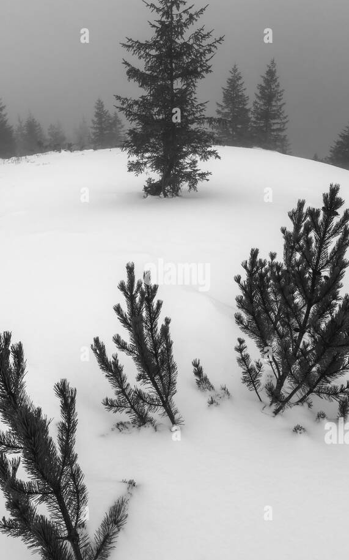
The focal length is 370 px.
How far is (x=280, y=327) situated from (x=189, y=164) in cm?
905

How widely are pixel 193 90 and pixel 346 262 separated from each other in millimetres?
10005

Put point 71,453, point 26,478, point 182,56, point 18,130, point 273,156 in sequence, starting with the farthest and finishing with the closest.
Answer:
point 18,130
point 273,156
point 182,56
point 26,478
point 71,453

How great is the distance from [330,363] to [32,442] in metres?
2.43

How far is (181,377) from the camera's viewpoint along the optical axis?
3.75 metres

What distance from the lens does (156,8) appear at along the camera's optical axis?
11037mm

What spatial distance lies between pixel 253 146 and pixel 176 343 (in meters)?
34.2

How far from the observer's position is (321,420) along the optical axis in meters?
3.41

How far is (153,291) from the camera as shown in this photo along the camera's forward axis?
294 centimetres

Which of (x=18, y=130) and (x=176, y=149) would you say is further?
(x=18, y=130)

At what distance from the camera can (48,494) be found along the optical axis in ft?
6.24

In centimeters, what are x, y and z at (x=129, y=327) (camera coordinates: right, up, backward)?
(-36, -39, -301)

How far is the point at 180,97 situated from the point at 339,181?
8.83m

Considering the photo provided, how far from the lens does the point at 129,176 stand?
15114 mm

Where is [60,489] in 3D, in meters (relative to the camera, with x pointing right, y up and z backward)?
(-0.59, -1.10, -1.89)

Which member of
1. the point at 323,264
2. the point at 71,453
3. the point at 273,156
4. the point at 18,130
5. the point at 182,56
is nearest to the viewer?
the point at 71,453

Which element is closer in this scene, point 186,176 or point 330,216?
point 330,216

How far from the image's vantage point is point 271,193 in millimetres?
12166

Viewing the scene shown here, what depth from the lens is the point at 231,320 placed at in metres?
4.63

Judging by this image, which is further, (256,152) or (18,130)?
(18,130)

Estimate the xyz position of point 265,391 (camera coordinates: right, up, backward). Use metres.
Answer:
(0.92, -1.12, -3.68)

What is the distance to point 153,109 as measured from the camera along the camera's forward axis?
11352 millimetres

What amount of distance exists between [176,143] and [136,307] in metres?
9.26
